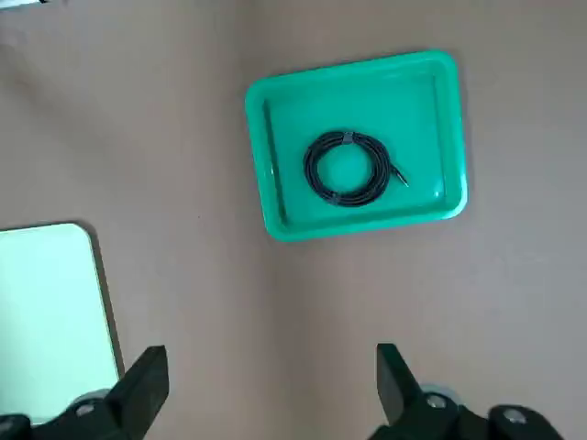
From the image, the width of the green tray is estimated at 33.9 centimetres.
